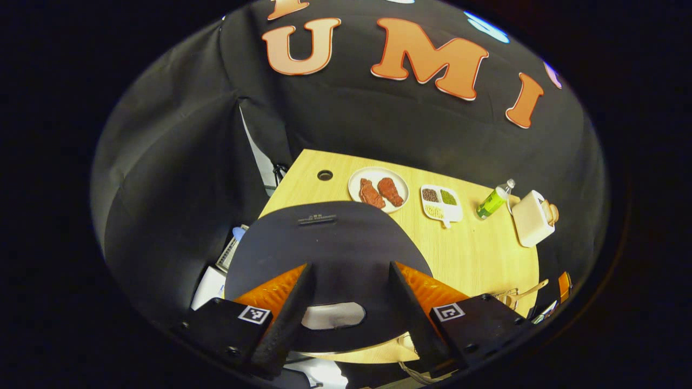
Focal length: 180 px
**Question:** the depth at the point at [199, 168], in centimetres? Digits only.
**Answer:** 52.6

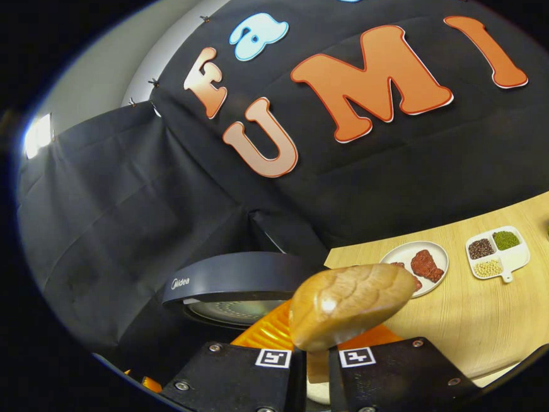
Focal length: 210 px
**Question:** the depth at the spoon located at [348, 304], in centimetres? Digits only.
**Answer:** 6.1

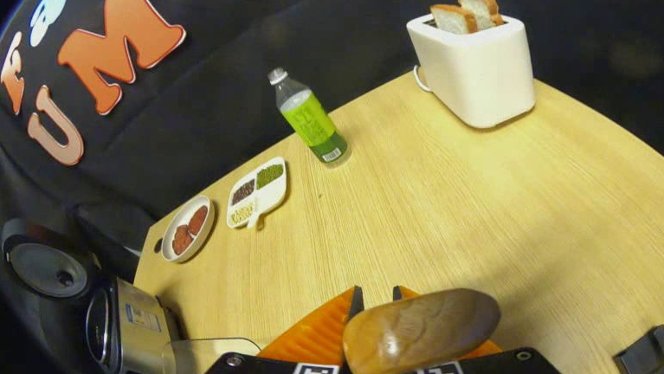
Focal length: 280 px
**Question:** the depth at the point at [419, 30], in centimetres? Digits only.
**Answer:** 33.2

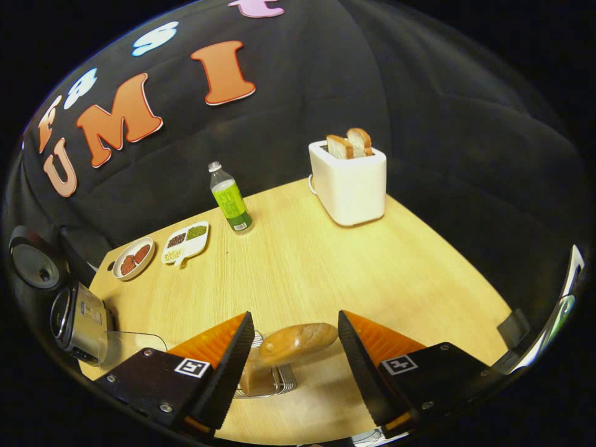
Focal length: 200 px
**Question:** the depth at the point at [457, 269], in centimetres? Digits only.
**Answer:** 25.5

